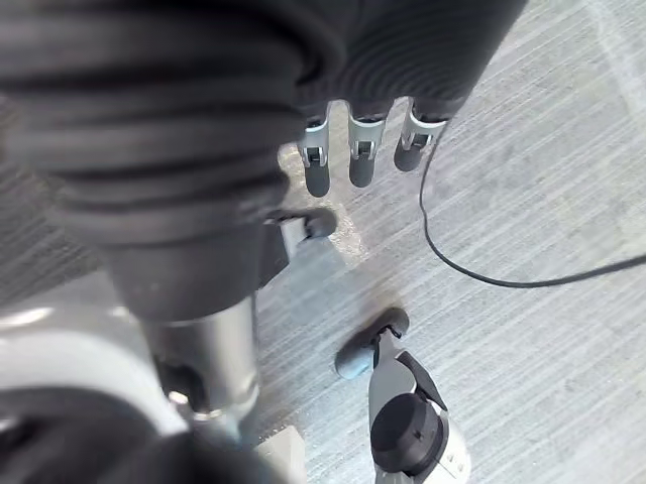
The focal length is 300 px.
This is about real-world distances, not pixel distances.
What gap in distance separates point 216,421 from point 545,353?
2.818 ft

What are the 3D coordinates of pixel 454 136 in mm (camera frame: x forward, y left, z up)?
(653, -301, 250)

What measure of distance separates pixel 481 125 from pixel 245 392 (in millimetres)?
745

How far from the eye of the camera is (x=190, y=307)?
67 mm

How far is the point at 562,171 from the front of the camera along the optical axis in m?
0.675

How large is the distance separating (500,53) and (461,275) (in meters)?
0.478

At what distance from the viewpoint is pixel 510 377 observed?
713 millimetres

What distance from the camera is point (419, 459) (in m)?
0.380

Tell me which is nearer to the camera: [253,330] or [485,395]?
[253,330]

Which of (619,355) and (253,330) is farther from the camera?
(619,355)

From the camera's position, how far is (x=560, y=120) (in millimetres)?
664

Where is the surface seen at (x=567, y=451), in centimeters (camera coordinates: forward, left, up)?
(74.2, -62.8, -48.9)

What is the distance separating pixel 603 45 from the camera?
2.156 feet

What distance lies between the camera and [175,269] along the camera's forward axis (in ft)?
0.198

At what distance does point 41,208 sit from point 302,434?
0.732 m

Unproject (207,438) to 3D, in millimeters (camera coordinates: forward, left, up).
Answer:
(105, 36, -63)

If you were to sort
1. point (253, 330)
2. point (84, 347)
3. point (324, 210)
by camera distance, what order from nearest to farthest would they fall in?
point (253, 330)
point (84, 347)
point (324, 210)

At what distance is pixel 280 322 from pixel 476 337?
44.9cm

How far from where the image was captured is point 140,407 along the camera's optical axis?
0.664ft

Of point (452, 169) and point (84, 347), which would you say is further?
point (452, 169)

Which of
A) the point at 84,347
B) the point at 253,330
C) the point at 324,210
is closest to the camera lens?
the point at 253,330

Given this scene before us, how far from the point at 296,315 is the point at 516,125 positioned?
0.629 meters

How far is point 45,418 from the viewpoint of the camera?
0.188 meters
